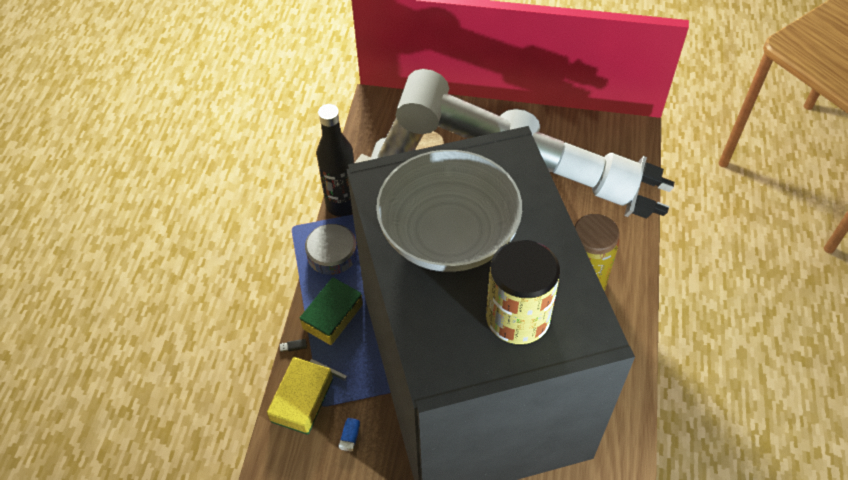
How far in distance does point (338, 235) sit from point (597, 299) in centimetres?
53.9

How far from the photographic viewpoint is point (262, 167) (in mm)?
2516

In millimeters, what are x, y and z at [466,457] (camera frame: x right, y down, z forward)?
(54, 275, 1077)

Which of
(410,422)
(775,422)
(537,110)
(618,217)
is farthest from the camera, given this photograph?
(775,422)

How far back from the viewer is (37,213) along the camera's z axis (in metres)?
2.431

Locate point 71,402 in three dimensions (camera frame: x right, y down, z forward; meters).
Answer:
(-0.868, 0.400, 2.094)

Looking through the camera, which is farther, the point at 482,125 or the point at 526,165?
the point at 482,125

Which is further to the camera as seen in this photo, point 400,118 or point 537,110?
point 537,110

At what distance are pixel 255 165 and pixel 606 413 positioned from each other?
1.672 metres

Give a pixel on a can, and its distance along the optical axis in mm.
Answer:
(521, 291), 884 mm

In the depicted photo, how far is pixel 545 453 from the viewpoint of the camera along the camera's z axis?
3.759ft

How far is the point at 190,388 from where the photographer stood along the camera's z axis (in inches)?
83.08

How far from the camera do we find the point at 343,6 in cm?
292.2

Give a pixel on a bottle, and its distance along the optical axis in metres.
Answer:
(334, 163), 1.363 metres

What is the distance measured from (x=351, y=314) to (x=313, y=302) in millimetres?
63

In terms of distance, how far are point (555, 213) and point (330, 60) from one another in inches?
72.53

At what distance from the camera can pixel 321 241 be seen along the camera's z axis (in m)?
1.404

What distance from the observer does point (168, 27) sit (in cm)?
287.5

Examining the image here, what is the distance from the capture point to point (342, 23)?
2873 mm
